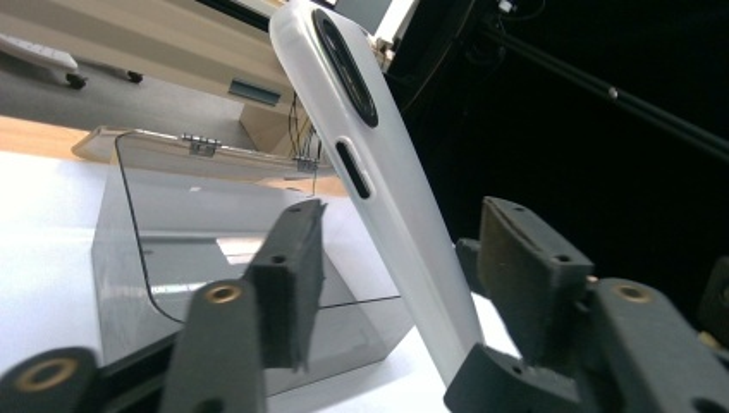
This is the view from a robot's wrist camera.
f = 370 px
1. Is the case @ (379,188) out past 21 centimetres from the camera? (Y/N)
N
2. How far back from the lens is the box @ (172,240)? Don't use digits.
thirty-three centimetres
3. Depth of the spot at (176,92) from the viewer? Don't use digits.
one hundred ninety-nine centimetres
4. Note to self: check how much farther the spot at (57,116) is from the camera than the spot at (599,69). Don't use digits.
thirty-three centimetres
5. Estimate depth: the spot at (47,152). Don't use digits.
thirty-seven centimetres
6. Give the depth of the spot at (110,140) relative to the camera. Don't use digits.
twenty-eight centimetres
7. If I'm looking through this camera, how far away is the spot at (616,135)? Don't use digits.
one hundred centimetres
8. How far does the spot at (66,320) lie from the point of view of this shot? Don't use digits.
twenty-three centimetres
